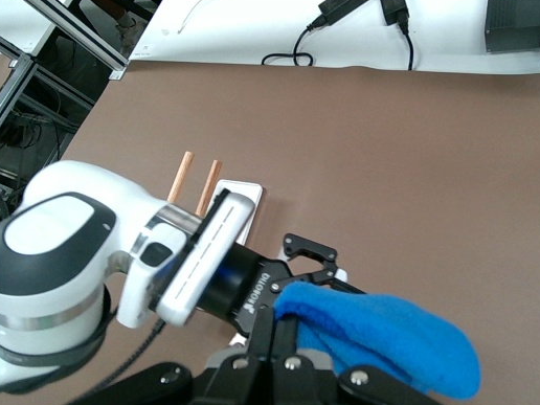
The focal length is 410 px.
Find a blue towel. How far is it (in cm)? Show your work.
Pixel: (383, 332)
Opposite edges: (276, 316), (477, 359)
Apparent size = sqrt((477 - 276)^2 + (359 - 316)^2) = 206 px
Physical size ≈ 7.7 cm
Distance from the camera = focal length * physical size / apparent size = 410 * 7.7 / 206 = 15.3 cm
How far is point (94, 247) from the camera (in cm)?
30.9
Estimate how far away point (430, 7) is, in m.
0.778
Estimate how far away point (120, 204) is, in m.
0.341
